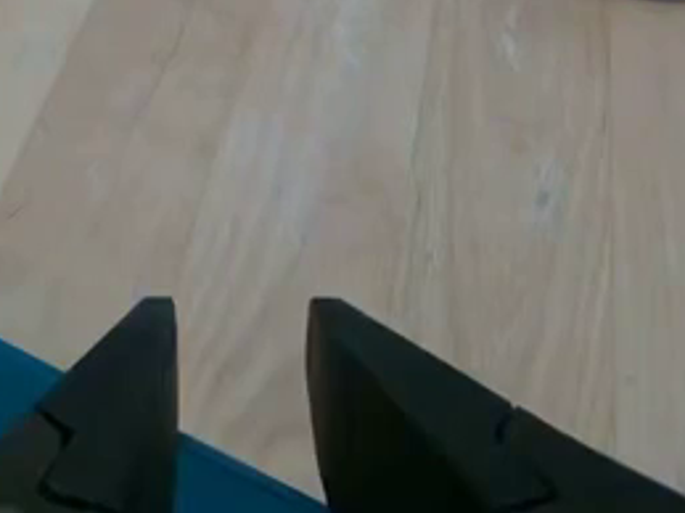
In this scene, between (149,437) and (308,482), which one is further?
(308,482)

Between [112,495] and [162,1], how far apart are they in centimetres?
19.5

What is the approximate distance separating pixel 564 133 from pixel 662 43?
0.04 metres

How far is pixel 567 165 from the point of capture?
22.1 cm

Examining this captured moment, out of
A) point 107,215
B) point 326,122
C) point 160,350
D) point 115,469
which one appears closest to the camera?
point 115,469

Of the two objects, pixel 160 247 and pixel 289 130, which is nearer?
pixel 160 247

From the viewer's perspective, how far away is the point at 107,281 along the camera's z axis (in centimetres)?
18.7

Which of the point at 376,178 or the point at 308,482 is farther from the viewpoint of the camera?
the point at 376,178

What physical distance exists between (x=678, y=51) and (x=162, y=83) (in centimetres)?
13.7

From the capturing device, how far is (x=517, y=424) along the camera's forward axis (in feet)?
0.25

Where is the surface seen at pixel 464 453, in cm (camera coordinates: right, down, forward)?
(0.9, 1.5, 7.1)

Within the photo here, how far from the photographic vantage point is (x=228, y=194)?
203 mm

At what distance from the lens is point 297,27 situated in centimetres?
23.2

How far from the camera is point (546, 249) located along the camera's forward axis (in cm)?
20.8

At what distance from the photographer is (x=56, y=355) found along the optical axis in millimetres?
177

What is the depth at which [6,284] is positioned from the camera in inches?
7.20

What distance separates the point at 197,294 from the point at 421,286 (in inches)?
1.96

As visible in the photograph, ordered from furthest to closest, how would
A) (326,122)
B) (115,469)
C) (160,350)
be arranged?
1. (326,122)
2. (160,350)
3. (115,469)

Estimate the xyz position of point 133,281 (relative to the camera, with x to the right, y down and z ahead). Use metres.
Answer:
(-0.047, 0.006, 0.188)

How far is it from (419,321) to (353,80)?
6.8 centimetres

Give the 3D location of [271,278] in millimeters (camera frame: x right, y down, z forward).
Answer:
(-17, 5, 194)

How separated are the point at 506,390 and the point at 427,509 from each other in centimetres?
11.9

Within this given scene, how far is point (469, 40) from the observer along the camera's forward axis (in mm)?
237
